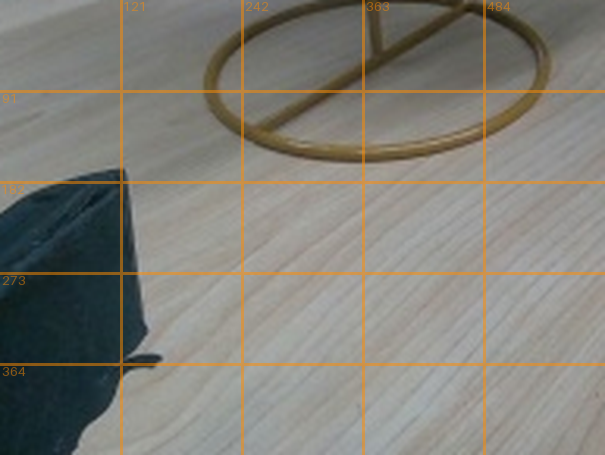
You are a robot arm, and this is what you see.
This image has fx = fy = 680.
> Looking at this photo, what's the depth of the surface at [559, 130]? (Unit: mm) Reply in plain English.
Roughly 260 millimetres.
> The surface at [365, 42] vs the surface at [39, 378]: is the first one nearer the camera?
no
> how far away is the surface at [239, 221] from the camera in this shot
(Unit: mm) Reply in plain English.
244 millimetres, roughly.
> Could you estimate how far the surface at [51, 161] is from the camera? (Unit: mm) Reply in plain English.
About 290 millimetres.
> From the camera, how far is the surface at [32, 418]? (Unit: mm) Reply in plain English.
Depth: 71 millimetres.
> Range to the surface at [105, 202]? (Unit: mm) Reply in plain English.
83 millimetres, roughly.
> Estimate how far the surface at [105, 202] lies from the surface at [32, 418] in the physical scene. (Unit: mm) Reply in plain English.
Roughly 24 millimetres in a straight line.
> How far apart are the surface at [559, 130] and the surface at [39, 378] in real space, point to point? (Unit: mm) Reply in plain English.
approx 233 millimetres
